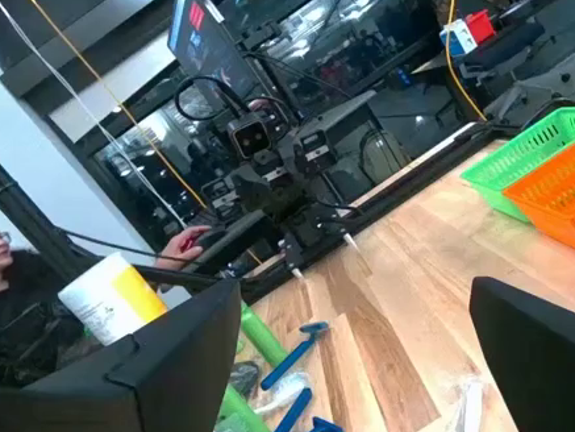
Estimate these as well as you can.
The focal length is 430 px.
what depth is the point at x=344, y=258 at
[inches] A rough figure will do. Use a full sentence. From the viewpoint of this photo, the point at x=344, y=258 is 27 inches away.
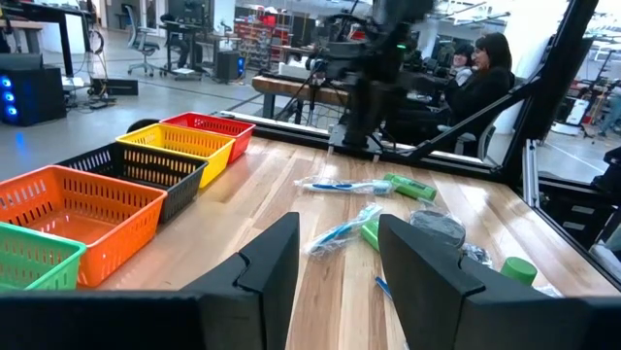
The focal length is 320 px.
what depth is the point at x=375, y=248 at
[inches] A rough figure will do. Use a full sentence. From the viewpoint of this photo, the point at x=375, y=248 is 16 inches away.
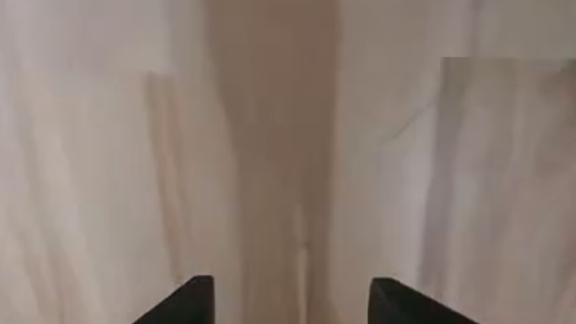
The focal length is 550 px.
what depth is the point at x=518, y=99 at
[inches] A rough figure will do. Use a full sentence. From the viewpoint of this photo, the point at x=518, y=99 is 7 inches away.
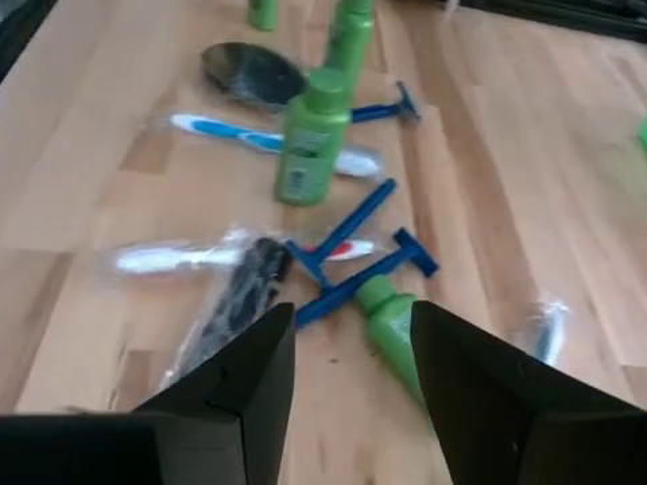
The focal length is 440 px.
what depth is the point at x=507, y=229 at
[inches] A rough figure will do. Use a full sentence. From the viewpoint of this photo, the point at x=507, y=229 is 14 inches away.
